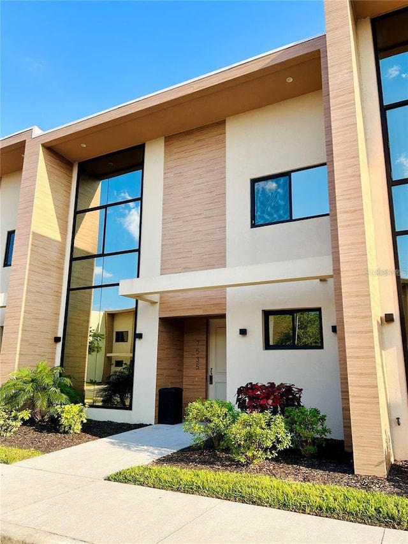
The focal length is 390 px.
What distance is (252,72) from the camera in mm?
8680

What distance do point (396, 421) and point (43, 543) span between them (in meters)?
5.38

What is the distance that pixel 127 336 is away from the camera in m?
10.4

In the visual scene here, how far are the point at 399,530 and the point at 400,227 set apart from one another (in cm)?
493

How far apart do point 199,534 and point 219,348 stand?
678cm

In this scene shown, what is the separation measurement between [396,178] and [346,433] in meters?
4.59

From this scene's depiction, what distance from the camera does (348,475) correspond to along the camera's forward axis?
203 inches

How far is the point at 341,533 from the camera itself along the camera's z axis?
3.60 m

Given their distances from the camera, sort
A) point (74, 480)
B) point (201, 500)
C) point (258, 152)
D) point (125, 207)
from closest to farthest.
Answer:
point (201, 500), point (74, 480), point (258, 152), point (125, 207)

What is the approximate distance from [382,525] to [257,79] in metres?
8.54

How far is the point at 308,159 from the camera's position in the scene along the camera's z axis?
890 centimetres

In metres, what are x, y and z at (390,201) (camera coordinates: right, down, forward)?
(3.40, -1.28, 7.12)

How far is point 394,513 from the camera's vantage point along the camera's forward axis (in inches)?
153

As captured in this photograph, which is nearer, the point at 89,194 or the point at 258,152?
the point at 258,152

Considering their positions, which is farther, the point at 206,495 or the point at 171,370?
the point at 171,370

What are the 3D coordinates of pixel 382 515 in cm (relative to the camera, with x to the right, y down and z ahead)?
(178, 243, 389)

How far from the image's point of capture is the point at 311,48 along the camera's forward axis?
8.02 m

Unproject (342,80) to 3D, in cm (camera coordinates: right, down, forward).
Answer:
(230, -319, 649)

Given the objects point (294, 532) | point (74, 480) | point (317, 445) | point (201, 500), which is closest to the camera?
point (294, 532)

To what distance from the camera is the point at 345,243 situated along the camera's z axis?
582cm

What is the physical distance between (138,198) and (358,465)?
8.55 m

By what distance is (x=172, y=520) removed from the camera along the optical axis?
154 inches

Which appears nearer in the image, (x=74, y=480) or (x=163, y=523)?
(x=163, y=523)
